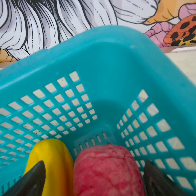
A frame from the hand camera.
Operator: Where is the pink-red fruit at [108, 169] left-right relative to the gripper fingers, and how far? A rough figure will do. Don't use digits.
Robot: one centimetre right
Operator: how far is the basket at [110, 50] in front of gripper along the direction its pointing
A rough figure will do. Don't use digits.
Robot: two centimetres
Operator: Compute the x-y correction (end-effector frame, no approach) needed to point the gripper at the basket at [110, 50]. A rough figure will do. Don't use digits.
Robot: one centimetre right; eight centimetres up
